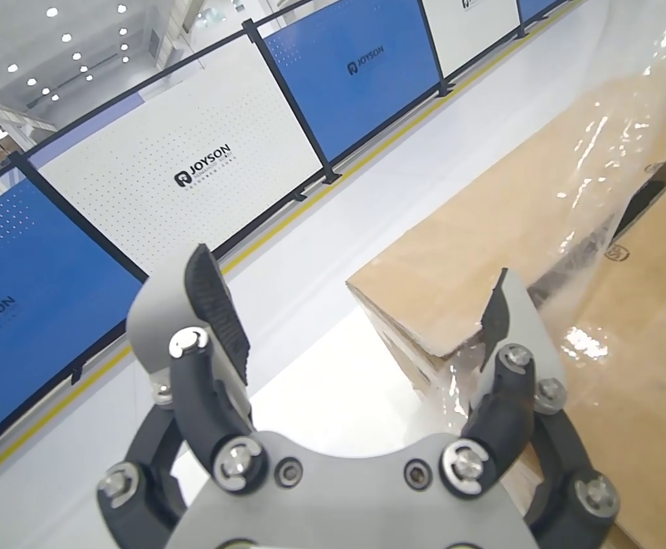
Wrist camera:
Prompt: depth of pixel (339, 124)
1. 0.38 m
2. 1.25 m
3. 0.69 m
4. 2.26 m
Response: 4

Prompt: When you look at this photo, can you tell me which of the two, pixel (549, 61) or pixel (328, 370), is positioned farther away from the camera that took it?
1. pixel (549, 61)
2. pixel (328, 370)
Response: 1

Prompt: So how far away from us is pixel (529, 38) in this picture?
1. 0.87 m
2. 1.54 m
3. 2.72 m
Response: 3

Prompt: Work out which of pixel (341, 152) and pixel (294, 248) is closer to the camera.
1. pixel (294, 248)
2. pixel (341, 152)
Response: 1

Prompt: I'd like the distance from the camera to pixel (271, 53).
1. 3.65 m
2. 1.88 m
3. 0.50 m
4. 0.97 m
Response: 2

Prompt: What's the straight distance from pixel (271, 53) over to pixel (339, 124)?
1. 1.19 m
2. 0.35 m
3. 0.64 m
4. 2.21 m
Response: 3

